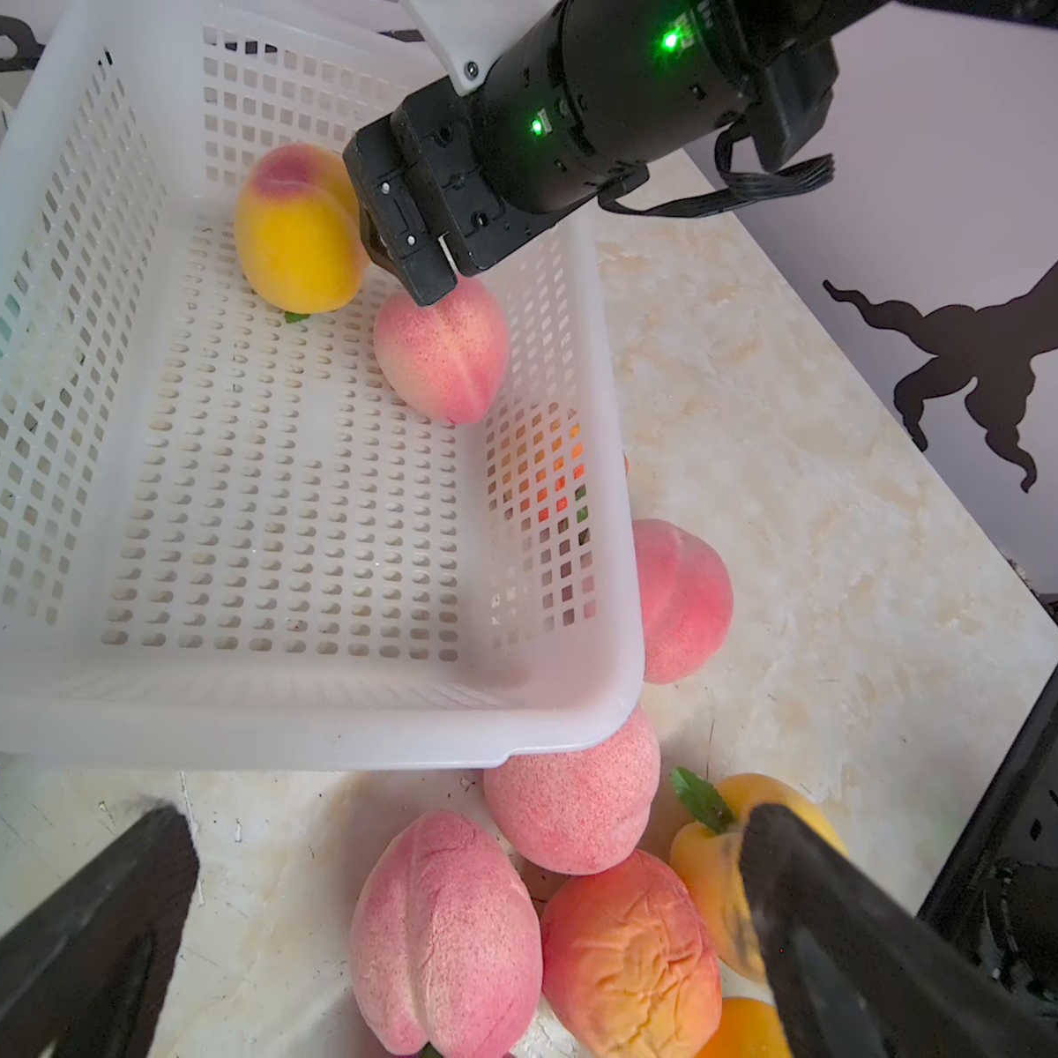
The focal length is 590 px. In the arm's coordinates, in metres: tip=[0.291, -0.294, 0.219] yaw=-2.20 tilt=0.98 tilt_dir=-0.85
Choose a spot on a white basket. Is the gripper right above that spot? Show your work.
White basket: pixel (168, 556)
Where the gripper would land: (320, 836)
Error right in the picture ≈ -0.085 m
Error up in the picture ≈ 0.114 m
Picture right, in the arm's axes = (cos(yaw), sin(yaw)) = (cos(-2.20), sin(-2.20)) = (-0.589, -0.808)
Picture up, in the arm's axes = (-sin(yaw), cos(yaw)) = (0.808, -0.589)
Move = error right × picture right + error up × picture up = -0.085 × (-0.589, -0.808) + 0.114 × (0.808, -0.589) = (0.142, 0.002) m
New position = tip + move = (0.291, -0.294) + (0.142, 0.002) = (0.433, -0.292) m
Length of the move = √(0.142² + 0.002²) = 0.142 m
Lined up (within 0.02 m)? 0.142 ≥ 0.02, so no
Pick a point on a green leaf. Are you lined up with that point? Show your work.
Green leaf: pixel (697, 795)
Where the gripper would land: (320, 836)
Error right in the picture ≈ 0.189 m
Error up in the picture ≈ 0.018 m
Picture right, in the arm's axes = (cos(yaw), sin(yaw)) = (cos(-2.20), sin(-2.20)) = (-0.589, -0.808)
Picture up, in the arm's axes = (-sin(yaw), cos(yaw)) = (0.808, -0.589)
Move = error right × picture right + error up × picture up = 0.189 × (-0.589, -0.808) + 0.018 × (0.808, -0.589) = (-0.097, -0.163) m
New position = tip + move = (0.291, -0.294) + (-0.097, -0.163) = (0.194, -0.457) m
Length of the move = √((-0.097)² + (-0.163)²) = 0.190 m
Lined up (within 0.02 m)? 0.190 ≥ 0.02, so no
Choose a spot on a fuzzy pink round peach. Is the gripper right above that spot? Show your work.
Fuzzy pink round peach: pixel (445, 942)
Where the gripper would land: (320, 836)
Error right in the picture ≈ 0.040 m
Error up in the picture ≈ -0.031 m
Picture right, in the arm's axes = (cos(yaw), sin(yaw)) = (cos(-2.20), sin(-2.20)) = (-0.589, -0.808)
Picture up, in the arm's axes = (-sin(yaw), cos(yaw)) = (0.808, -0.589)
Move = error right × picture right + error up × picture up = 0.040 × (-0.589, -0.808) + (-0.031) × (0.808, -0.589) = (-0.049, -0.014) m
New position = tip + move = (0.291, -0.294) + (-0.049, -0.014) = (0.242, -0.308) m
Length of the move = √((-0.049)² + (-0.014)²) = 0.051 m
Lined up (within 0.02 m)? 0.051 ≥ 0.02, so no
